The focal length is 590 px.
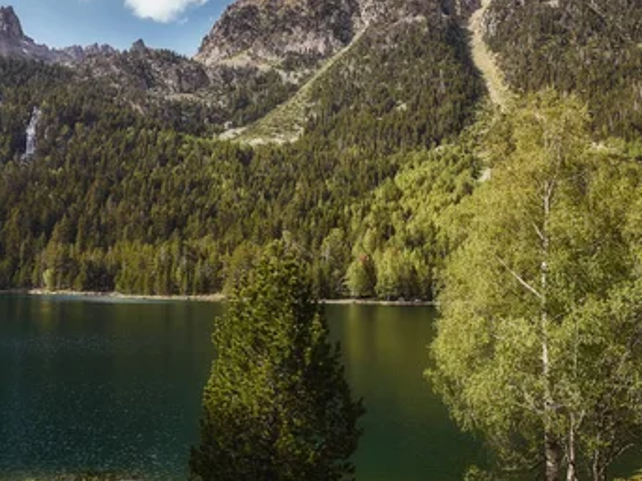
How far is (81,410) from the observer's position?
2521 inches

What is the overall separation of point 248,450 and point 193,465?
390cm

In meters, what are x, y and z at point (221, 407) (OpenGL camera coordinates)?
(-5.26, -8.71, -32.01)

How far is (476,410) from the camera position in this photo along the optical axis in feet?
96.3

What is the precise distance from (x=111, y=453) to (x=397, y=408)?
28541 millimetres

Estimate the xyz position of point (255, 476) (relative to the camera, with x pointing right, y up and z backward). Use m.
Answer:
(-3.39, -12.01, -31.47)

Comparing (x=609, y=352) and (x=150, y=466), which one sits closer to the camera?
(x=609, y=352)

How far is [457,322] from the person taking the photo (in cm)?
3030

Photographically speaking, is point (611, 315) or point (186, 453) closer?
point (611, 315)

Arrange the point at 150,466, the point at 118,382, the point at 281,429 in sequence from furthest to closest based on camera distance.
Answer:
the point at 118,382, the point at 150,466, the point at 281,429

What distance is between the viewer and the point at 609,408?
26.4m

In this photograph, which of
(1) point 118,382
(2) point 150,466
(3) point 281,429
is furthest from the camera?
(1) point 118,382

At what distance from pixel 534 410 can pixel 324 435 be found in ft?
36.2

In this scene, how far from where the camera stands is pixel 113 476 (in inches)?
1502

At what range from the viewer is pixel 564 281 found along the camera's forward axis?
26409mm

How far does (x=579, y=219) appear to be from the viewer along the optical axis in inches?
1047

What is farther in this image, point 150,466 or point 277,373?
point 150,466

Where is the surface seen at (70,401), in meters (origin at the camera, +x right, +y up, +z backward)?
(-28.18, -17.92, -67.54)

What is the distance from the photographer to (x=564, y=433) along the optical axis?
26748 mm

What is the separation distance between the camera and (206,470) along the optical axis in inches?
1267

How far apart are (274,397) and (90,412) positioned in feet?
130

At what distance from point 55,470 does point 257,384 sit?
25.5 metres

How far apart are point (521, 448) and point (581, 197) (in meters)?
24.4
